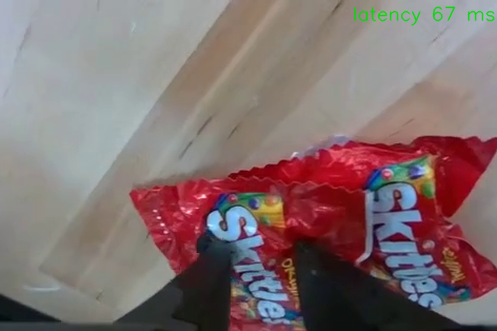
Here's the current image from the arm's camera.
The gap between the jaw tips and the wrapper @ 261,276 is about 0.3 inches.
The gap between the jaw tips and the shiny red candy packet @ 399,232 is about 1.6 inches.
